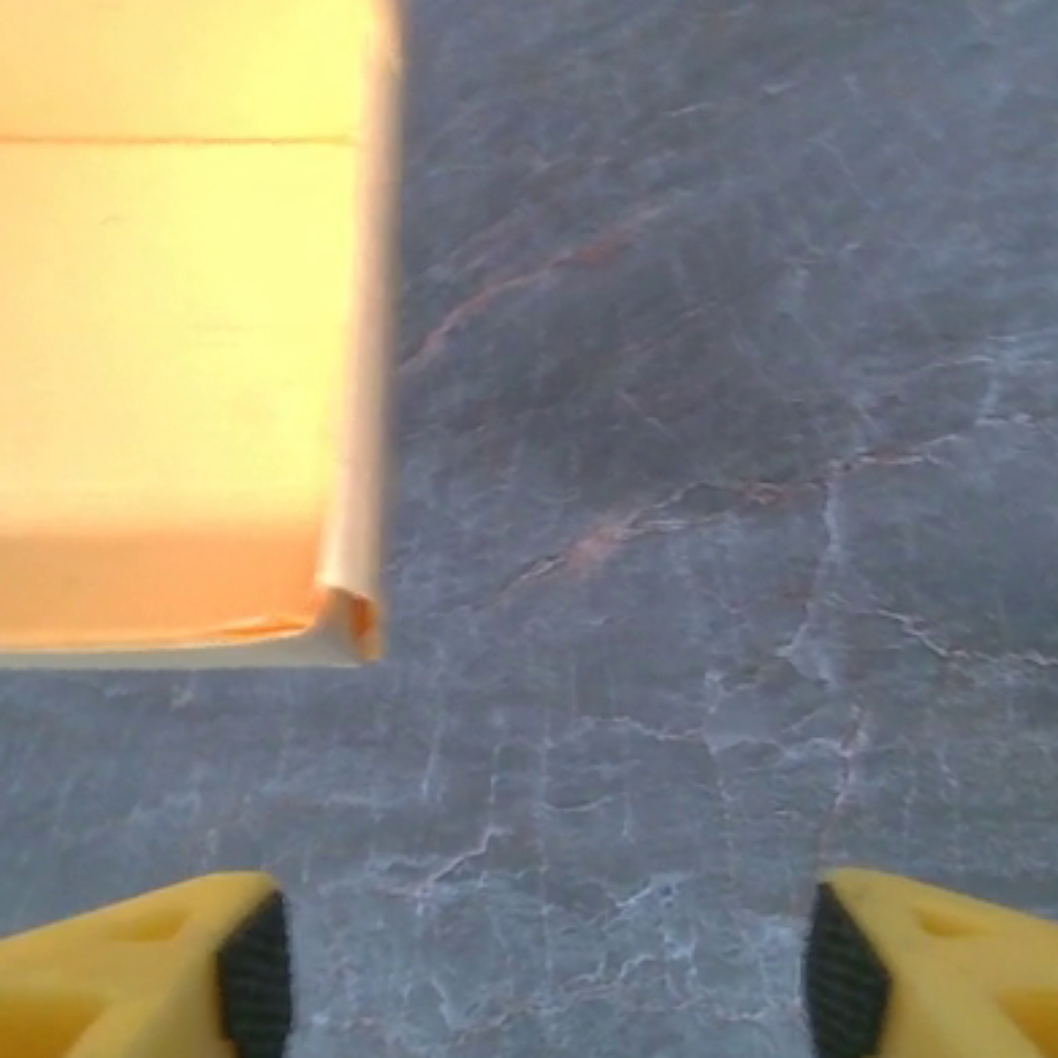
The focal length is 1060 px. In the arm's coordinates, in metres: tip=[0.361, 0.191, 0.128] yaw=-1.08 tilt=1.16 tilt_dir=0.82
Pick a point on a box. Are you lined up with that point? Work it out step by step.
Box: pixel (28, 150)
Where the gripper would land if lowered vertically: (963, 1056)
Offset right in the picture ≈ -0.094 m
Offset up in the picture ≈ 0.146 m
Picture right, in the arm's axes = (cos(yaw), sin(yaw)) = (cos(-1.08), sin(-1.08)) = (0.471, -0.882)
Picture up, in the arm's axes = (-sin(yaw), cos(yaw)) = (0.882, 0.471)
Move = offset right × picture right + offset up × picture up = -0.094 × (0.471, -0.882) + 0.146 × (0.882, 0.471) = (0.084, 0.152) m
Goal = tip + move = (0.361, 0.191) + (0.084, 0.152) = (0.445, 0.343) m
Length of the move = √(0.084² + 0.152²) = 0.174 m
Lined up (within 0.02 m)? 0.174 ≥ 0.02, so no
